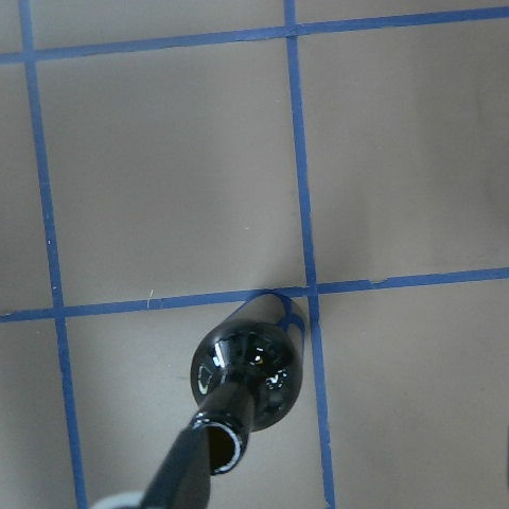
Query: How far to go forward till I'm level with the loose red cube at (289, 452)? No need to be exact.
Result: There isn't a loose red cube in this view.
Query: Find the wine and give the pixel.
Result: (243, 383)
